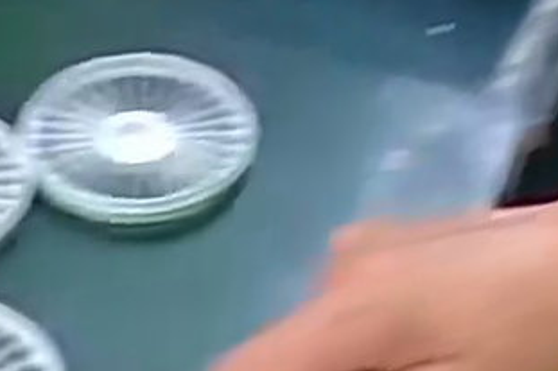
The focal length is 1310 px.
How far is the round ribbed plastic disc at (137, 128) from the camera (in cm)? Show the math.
Opposite edges: (15, 128), (260, 128)
Physical size ≈ 9.7 cm
Size in pixels = 260 - 15 = 245 px
Distance = focal length · physical size / size in pixels = 1310 · 9.7 / 245 = 51.9 cm
